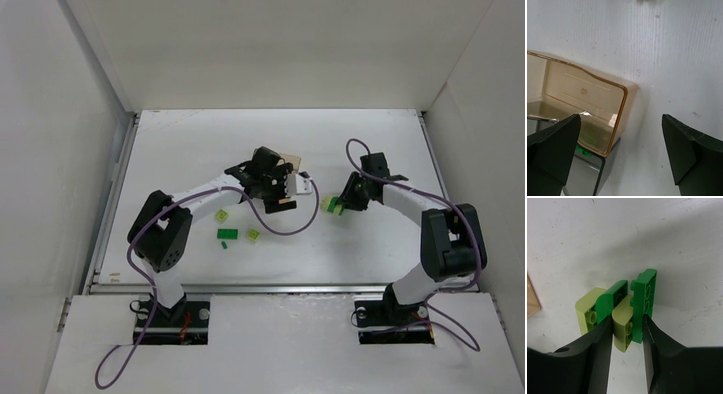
Distance of the green plate at pixel (646, 296) from the lens?
Options: 22 cm | 13 cm

13 cm

How long would a straight line from the white table at pixel (698, 247) to the spot at (549, 250) be?
Options: 7 cm | 4 cm | 10 cm | 16 cm

16 cm

closer one? the spot at (562, 340) / the white table at pixel (698, 247)
Options: the spot at (562, 340) | the white table at pixel (698, 247)

the white table at pixel (698, 247)

hey which is further back, the spot at (617, 289) or the spot at (545, 246)
Options: the spot at (617, 289) | the spot at (545, 246)

the spot at (545, 246)

Camera distance of the spot at (696, 259)?
Options: 9 cm | 12 cm | 25 cm | 18 cm

12 cm

